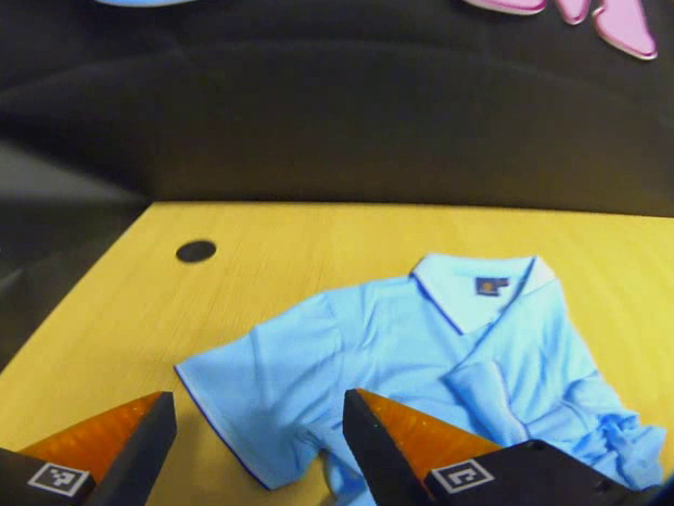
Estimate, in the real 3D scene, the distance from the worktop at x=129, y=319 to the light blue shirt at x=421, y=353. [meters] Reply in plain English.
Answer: The worktop at x=129, y=319 and the light blue shirt at x=421, y=353 sit about 0.295 m from each other.
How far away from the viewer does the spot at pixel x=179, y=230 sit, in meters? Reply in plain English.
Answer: The depth at the spot at pixel x=179, y=230 is 0.459 m.
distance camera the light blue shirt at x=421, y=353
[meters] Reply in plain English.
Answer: The light blue shirt at x=421, y=353 sits 0.300 m from the camera.
